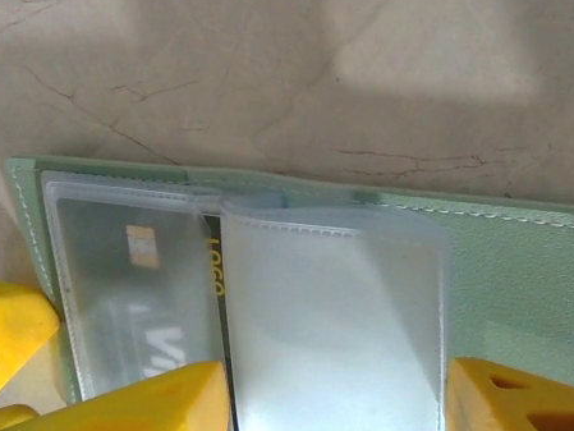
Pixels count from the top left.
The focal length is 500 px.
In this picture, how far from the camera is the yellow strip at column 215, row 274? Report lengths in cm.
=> roughly 12.2 cm
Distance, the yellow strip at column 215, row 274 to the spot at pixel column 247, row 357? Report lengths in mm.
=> roughly 21 mm
